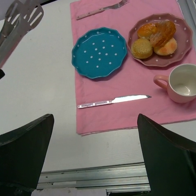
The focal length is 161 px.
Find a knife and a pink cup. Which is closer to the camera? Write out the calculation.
Knife: at (112, 101), depth ≈ 50.7 cm
Pink cup: at (185, 83), depth ≈ 43.6 cm
Comparison: 43.6 < 50.7
Closer to the camera: pink cup
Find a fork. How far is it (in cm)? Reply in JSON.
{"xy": [101, 9], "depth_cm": 61.5}
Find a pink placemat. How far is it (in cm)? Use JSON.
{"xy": [134, 110], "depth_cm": 48.0}
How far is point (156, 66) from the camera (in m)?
0.490
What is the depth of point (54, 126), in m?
0.541
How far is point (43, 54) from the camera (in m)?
0.638
